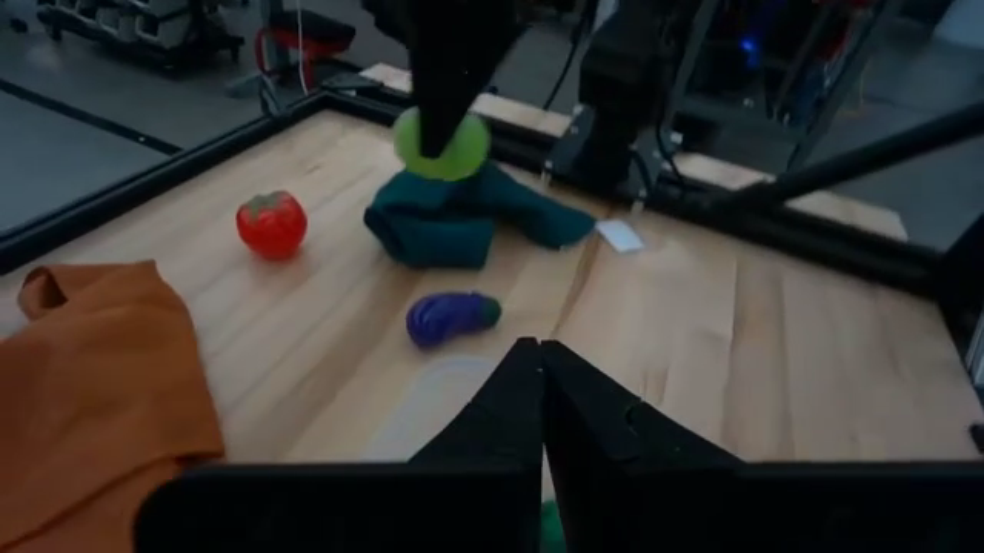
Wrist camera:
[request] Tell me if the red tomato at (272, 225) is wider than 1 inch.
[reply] Yep.
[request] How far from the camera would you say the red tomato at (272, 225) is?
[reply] 39.6 centimeters.
